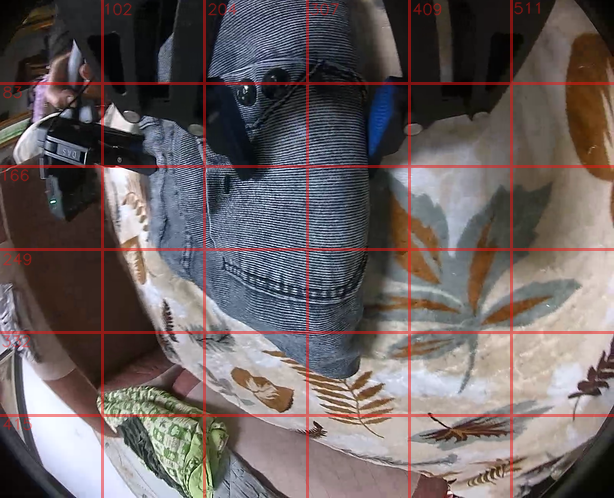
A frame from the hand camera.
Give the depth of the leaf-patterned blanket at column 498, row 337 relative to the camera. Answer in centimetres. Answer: 10.3 cm.
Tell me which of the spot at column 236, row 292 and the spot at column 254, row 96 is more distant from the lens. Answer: The spot at column 236, row 292.
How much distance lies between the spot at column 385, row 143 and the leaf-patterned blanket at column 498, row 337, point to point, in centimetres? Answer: 13.8 cm.
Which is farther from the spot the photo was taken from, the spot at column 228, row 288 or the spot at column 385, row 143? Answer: The spot at column 228, row 288.
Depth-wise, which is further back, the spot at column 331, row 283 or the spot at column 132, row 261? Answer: The spot at column 132, row 261.
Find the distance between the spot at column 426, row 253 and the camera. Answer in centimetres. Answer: 11.7 cm.
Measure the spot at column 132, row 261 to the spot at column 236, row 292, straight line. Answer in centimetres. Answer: 43.6 cm.
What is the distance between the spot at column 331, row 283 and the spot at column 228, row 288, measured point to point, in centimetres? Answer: 6.8 cm.
